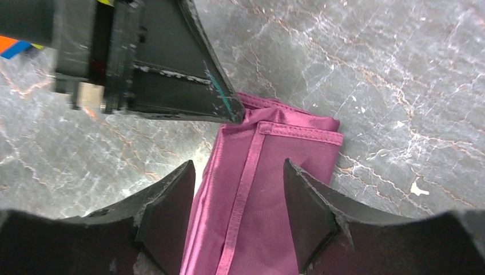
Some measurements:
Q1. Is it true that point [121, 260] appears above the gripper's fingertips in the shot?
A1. nope

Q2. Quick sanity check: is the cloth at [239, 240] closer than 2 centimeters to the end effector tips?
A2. nope

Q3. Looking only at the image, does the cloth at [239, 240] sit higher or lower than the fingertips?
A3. lower

